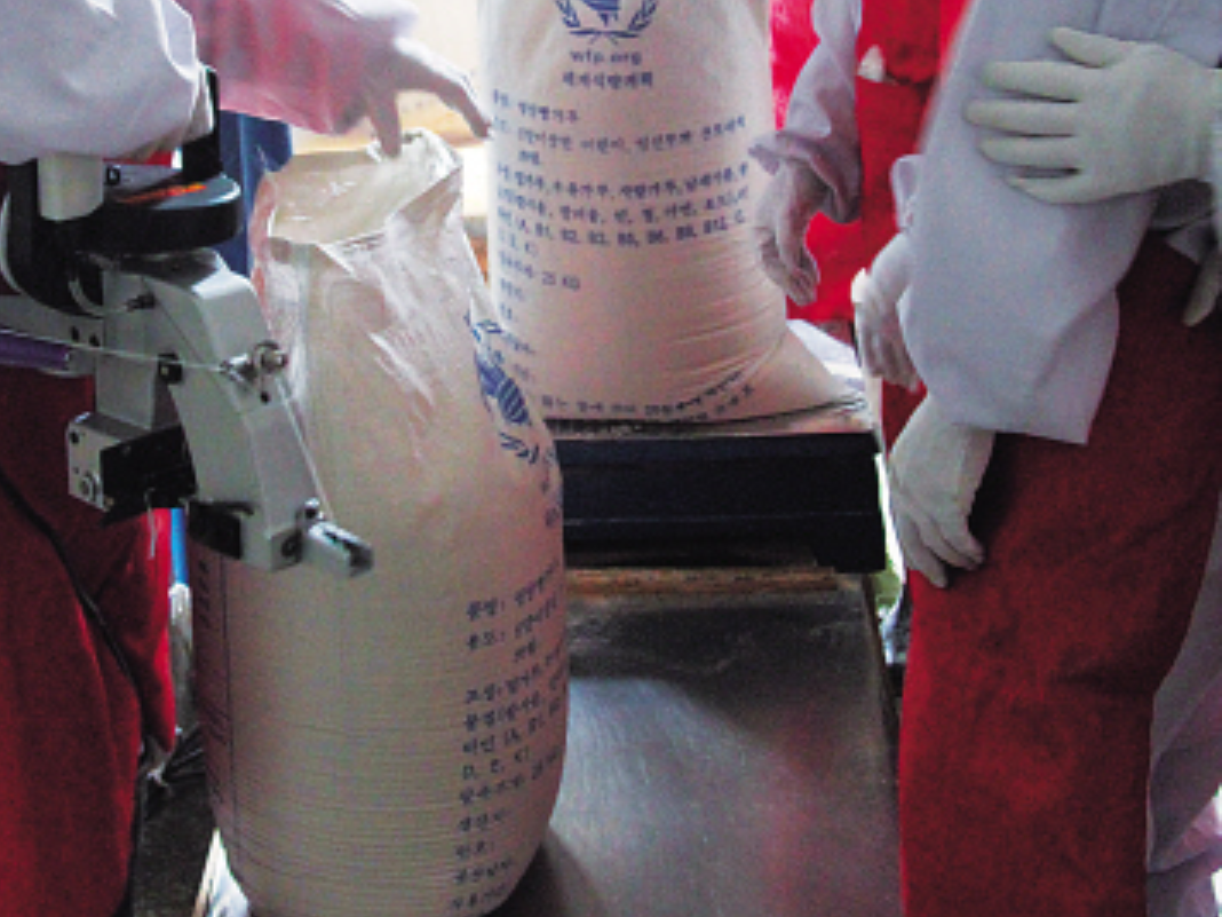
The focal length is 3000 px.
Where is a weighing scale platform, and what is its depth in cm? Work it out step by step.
Pixel: (725, 489)
Opposite edges: (564, 489), (877, 489)
Apparent size = 877 - 564 = 313 px
Real size ~ 31.3 cm
Distance = focal length * real size / apparent size = 3000 * 31.3 / 313 = 300.0 cm
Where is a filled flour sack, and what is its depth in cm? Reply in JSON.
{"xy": [447, 602], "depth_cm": 243.4}
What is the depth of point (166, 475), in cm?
225.8
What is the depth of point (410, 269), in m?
2.485
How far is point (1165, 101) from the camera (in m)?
2.145
